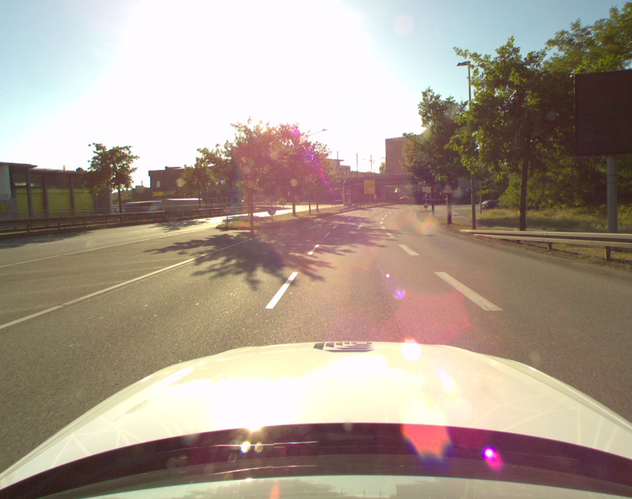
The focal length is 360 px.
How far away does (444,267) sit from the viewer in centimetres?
871

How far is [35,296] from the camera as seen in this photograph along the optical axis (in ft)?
21.7

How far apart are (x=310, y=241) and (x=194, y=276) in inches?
305

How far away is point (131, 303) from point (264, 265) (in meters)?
3.83

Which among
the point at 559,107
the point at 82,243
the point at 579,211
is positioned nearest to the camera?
the point at 559,107

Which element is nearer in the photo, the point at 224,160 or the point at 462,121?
the point at 462,121

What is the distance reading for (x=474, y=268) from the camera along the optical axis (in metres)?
8.55

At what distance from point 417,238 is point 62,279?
1309 centimetres

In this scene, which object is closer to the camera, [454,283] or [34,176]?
[454,283]

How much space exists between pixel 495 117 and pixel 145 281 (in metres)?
11.8

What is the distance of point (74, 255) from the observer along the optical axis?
1194 centimetres

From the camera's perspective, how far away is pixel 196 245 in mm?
14184

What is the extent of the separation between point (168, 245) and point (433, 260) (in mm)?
10068

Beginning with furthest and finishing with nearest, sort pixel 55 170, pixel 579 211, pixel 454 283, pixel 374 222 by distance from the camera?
pixel 55 170
pixel 374 222
pixel 579 211
pixel 454 283

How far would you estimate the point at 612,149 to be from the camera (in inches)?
335

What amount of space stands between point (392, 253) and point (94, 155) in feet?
81.6

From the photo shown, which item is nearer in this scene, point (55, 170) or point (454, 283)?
point (454, 283)

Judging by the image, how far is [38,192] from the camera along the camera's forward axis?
37317 mm

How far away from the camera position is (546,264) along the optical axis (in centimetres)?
878

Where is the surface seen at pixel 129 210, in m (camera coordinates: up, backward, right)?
(3.50, -33.00, -16.45)

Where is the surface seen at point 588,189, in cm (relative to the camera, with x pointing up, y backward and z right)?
(437, -2526, 2042)

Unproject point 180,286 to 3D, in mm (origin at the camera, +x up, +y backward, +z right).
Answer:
(-680, -7284, -2583)

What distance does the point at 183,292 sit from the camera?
22.1 feet
